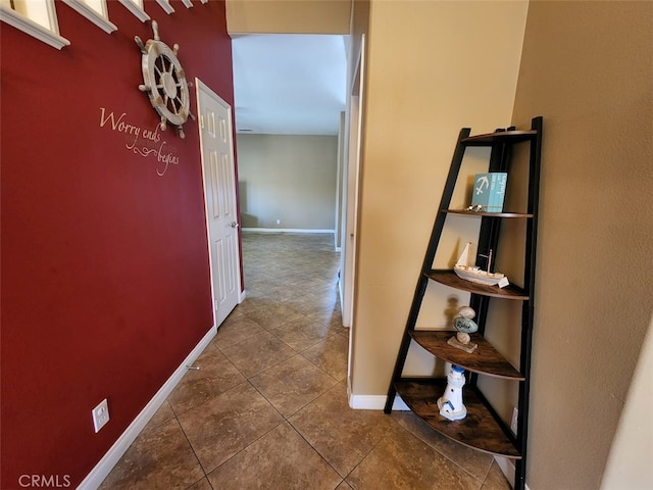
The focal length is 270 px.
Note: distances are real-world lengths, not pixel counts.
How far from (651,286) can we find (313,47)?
3131 millimetres

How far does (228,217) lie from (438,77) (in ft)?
7.01

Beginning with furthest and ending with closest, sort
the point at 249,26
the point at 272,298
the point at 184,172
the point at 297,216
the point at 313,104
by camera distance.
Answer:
the point at 297,216, the point at 313,104, the point at 272,298, the point at 249,26, the point at 184,172

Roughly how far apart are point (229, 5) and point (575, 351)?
132 inches

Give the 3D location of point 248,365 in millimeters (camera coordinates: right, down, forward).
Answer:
(-589, 913, 2057)

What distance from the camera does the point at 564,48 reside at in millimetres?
976

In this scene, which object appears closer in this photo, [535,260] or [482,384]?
[535,260]

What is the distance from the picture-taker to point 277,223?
7.86m

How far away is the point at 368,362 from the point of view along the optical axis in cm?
158

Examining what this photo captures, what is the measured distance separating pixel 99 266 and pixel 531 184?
6.09 feet

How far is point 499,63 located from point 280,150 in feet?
22.1

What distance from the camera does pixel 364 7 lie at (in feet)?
4.93

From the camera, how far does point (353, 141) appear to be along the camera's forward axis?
237 centimetres

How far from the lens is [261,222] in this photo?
25.8 ft

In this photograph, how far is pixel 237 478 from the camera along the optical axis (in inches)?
49.5

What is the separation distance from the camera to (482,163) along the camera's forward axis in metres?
1.33

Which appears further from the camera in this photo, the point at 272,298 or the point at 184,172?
the point at 272,298

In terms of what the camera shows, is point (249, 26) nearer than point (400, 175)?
No

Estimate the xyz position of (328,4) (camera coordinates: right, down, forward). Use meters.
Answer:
(0.01, -2.08, 2.36)

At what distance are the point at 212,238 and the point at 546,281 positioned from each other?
7.45 feet

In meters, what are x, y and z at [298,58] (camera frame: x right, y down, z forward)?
(-0.31, -2.06, 3.02)

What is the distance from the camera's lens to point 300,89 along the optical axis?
3.94 m

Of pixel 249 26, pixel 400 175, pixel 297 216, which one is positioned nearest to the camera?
pixel 400 175
